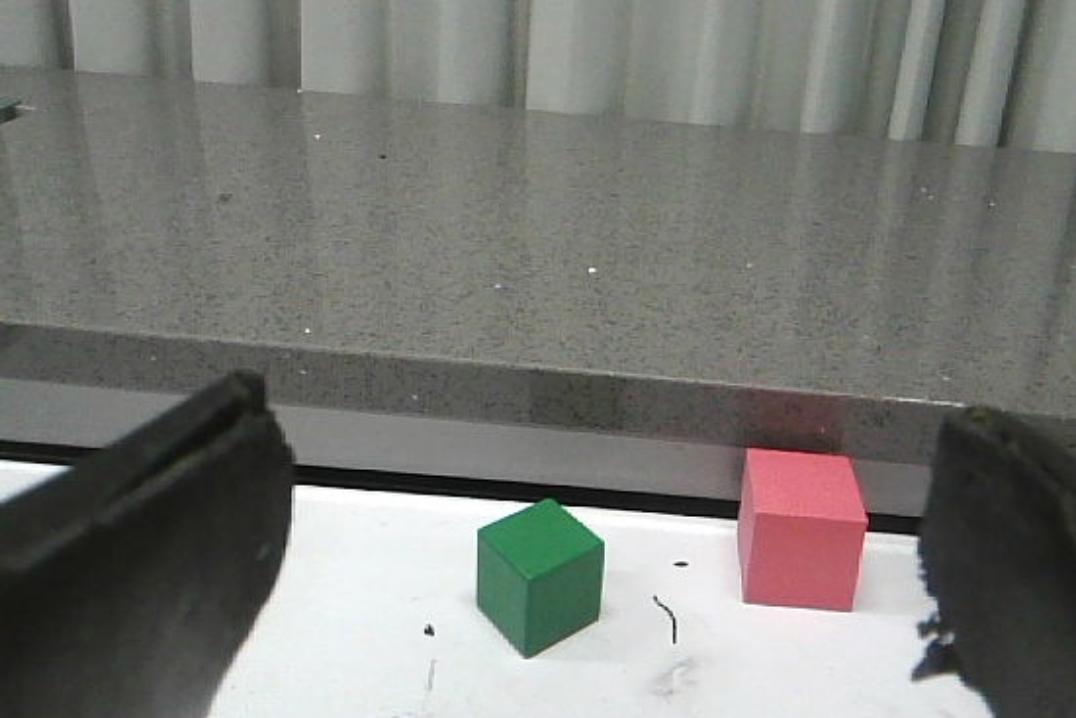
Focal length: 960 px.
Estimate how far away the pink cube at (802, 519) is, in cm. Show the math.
Actual span ≈ 8.1 cm
Opposite edges: (795, 604), (808, 454)
Apparent span = √((808 − 795)² + (604 − 454)²) = 151 px
Depth = focal length × actual span ÷ apparent span = 960 × 8.1 ÷ 151 = 51.5 cm
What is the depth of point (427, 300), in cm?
64.5
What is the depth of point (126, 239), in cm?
70.6
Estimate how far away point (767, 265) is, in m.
0.75
